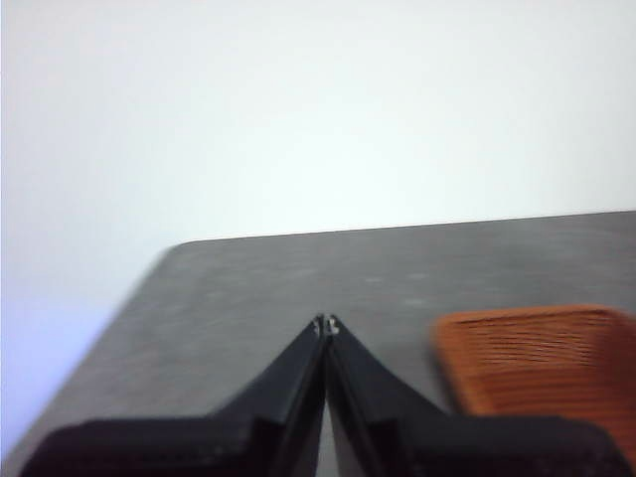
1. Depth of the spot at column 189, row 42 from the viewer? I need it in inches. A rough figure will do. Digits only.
28
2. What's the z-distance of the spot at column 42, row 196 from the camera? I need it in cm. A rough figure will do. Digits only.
79
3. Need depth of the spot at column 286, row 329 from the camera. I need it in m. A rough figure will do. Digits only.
0.56
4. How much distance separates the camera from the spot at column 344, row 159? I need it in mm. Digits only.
777
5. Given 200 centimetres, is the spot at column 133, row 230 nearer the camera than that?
Yes.
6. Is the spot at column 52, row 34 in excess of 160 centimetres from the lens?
No.
